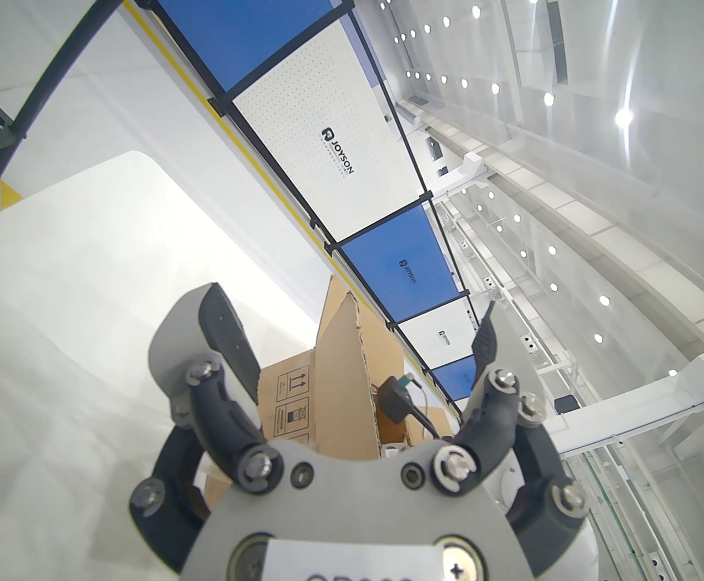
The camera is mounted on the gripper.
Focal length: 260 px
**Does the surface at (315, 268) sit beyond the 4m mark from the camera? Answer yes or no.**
no

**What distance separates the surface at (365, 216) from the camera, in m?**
2.57

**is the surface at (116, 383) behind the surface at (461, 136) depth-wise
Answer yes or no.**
no

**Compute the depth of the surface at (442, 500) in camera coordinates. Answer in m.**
0.06

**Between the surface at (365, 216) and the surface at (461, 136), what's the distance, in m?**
6.53

